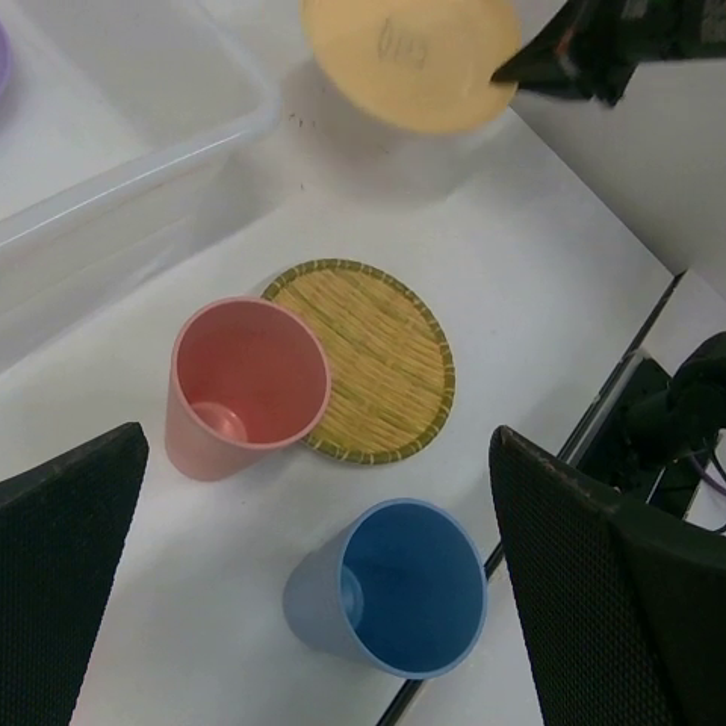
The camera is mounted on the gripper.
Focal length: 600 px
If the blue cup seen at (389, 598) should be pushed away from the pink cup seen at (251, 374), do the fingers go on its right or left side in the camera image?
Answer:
left
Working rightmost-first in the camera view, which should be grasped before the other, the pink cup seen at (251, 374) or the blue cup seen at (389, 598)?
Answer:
the blue cup
